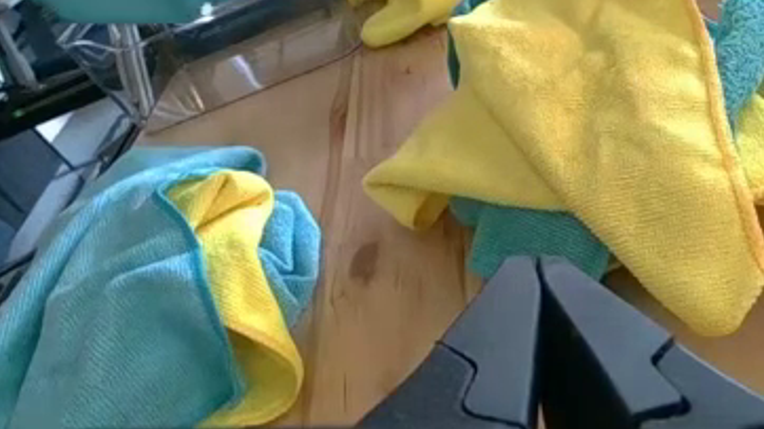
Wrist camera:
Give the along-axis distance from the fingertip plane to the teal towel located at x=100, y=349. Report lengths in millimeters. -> 146 mm
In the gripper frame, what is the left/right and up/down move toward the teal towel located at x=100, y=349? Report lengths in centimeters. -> 17.1 cm to the left, 11.6 cm down
